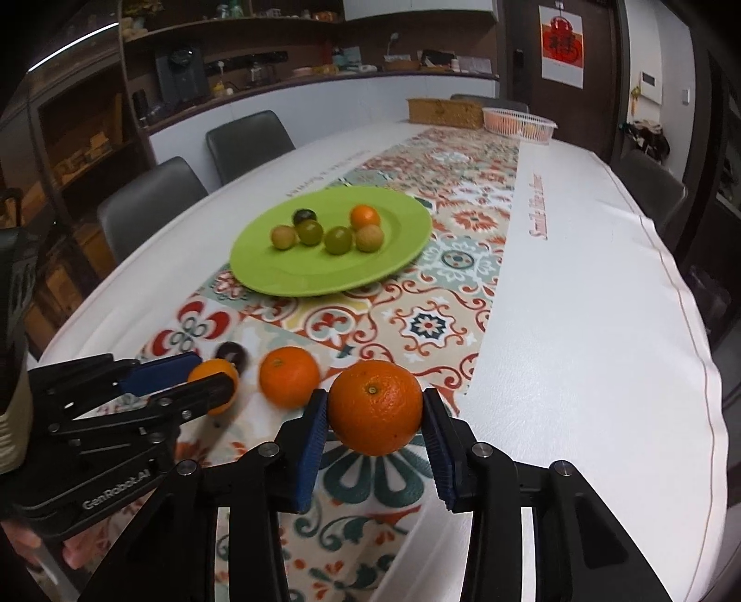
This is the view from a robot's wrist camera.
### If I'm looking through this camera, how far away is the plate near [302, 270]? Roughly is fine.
26 cm.

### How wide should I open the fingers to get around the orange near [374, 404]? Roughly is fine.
4 cm.

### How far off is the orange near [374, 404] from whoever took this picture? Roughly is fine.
10 cm.

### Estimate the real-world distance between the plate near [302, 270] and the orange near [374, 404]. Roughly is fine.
19 cm.

